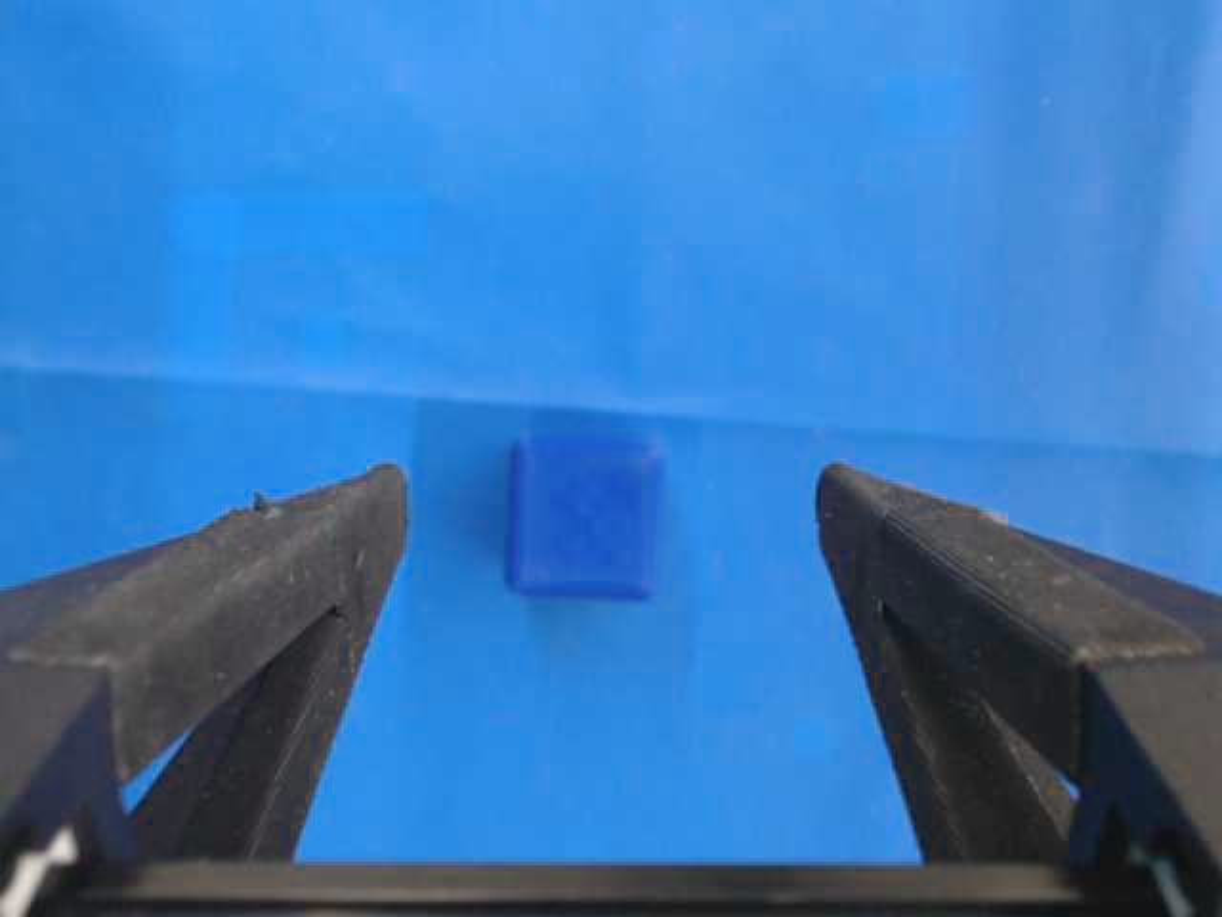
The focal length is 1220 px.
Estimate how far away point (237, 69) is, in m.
0.336
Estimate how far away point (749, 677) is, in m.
0.341
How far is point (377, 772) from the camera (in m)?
0.340
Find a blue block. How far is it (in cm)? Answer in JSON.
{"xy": [587, 518], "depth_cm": 30.3}
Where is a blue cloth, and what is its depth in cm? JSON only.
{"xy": [611, 191], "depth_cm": 33.8}
